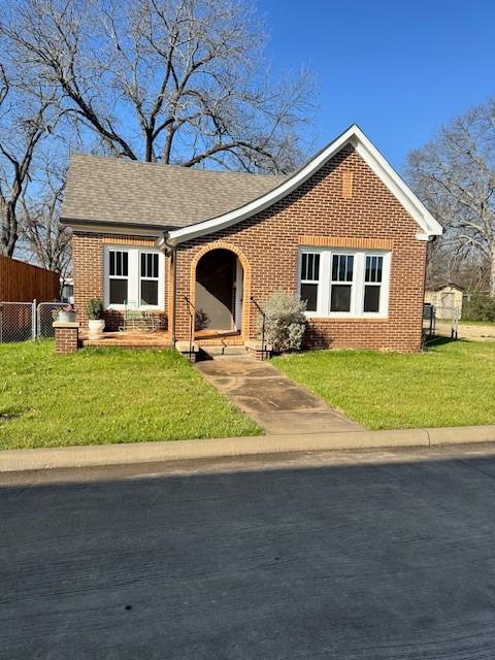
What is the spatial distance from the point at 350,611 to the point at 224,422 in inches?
143

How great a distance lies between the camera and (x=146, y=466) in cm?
507

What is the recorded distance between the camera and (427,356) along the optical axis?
506 inches

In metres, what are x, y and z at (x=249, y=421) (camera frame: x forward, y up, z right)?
(6.43, -1.19, 0.02)

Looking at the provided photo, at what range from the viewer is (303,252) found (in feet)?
41.8

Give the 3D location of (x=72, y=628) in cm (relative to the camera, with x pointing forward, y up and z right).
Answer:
(262, -159, -93)

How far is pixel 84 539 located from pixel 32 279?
60.3 ft

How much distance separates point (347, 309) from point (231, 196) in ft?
18.4

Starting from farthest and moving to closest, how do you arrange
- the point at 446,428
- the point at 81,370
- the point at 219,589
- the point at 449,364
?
the point at 449,364, the point at 81,370, the point at 446,428, the point at 219,589

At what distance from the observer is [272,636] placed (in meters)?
2.57

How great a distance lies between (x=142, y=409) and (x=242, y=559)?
370cm

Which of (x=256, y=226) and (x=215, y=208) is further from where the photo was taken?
(x=215, y=208)

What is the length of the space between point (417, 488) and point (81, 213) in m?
10.9

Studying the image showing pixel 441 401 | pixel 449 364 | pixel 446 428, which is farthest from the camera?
pixel 449 364

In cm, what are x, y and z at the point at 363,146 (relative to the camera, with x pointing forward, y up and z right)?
(1270, 473, 300)

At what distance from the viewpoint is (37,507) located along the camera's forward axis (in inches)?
159

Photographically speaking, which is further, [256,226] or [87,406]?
[256,226]

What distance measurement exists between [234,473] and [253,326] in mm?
7555

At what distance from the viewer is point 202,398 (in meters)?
7.57

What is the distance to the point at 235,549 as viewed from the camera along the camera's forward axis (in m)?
3.44

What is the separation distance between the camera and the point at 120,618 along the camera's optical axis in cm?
270

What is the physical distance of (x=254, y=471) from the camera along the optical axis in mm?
4969

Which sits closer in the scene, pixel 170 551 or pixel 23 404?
pixel 170 551
